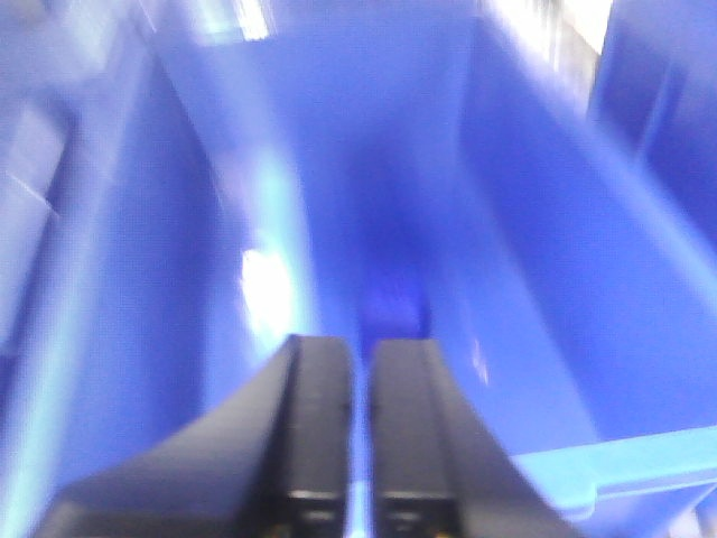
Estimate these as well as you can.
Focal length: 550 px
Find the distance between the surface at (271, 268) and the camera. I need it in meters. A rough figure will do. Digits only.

0.54

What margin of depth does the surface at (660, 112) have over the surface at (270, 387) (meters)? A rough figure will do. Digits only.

0.41

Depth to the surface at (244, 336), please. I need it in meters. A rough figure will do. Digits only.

0.48

